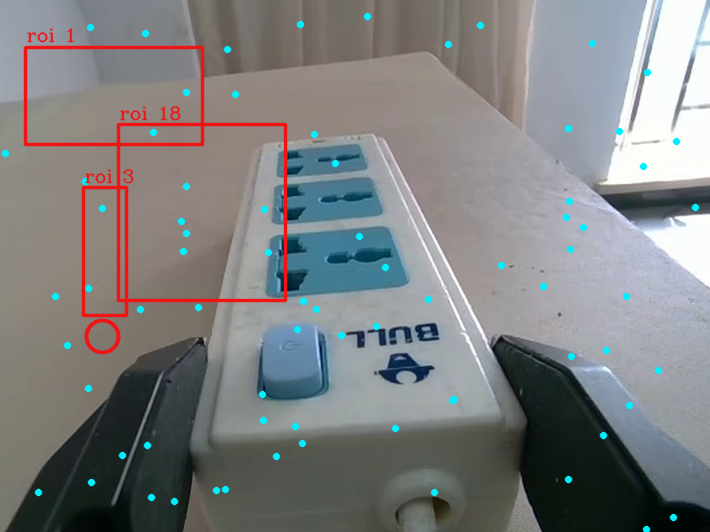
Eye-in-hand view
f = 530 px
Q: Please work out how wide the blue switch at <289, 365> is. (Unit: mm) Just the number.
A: 12
